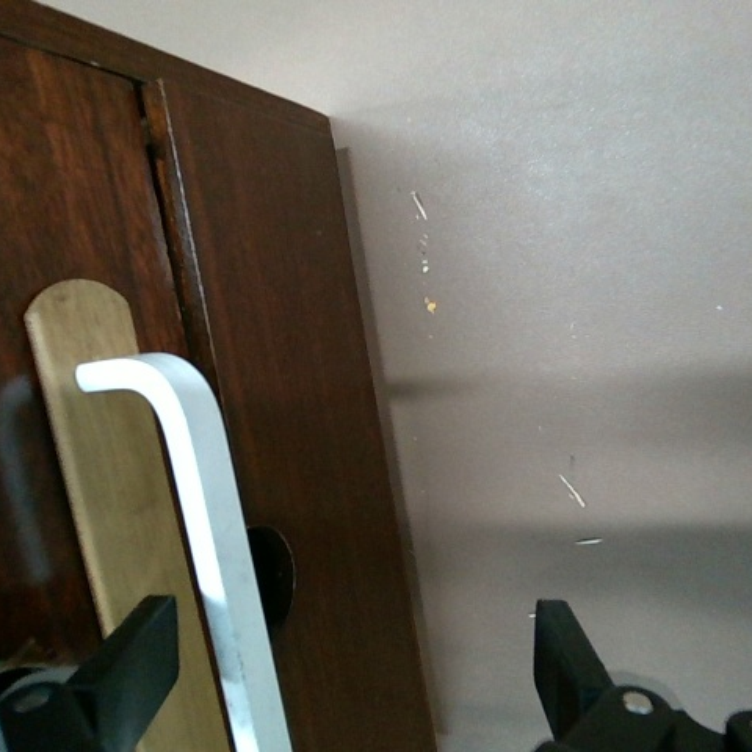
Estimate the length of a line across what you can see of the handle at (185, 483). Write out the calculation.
Real size ≈ 9.9 cm
Edge pixels: (131, 358), (284, 710)
Size in pixels = sqrt((284 - 131)^2 + (710 - 358)^2) = 384 px
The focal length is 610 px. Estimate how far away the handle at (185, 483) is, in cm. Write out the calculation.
Depth = focal length * real size / size in pixels = 610 * 9.9 / 384 = 15.7 cm
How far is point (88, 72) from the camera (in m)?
0.170
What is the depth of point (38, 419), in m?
0.145
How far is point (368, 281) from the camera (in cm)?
28.7
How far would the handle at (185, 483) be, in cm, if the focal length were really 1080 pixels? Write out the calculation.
Depth = focal length * real size / size in pixels = 1080 * 9.9 / 384 = 27.8 cm
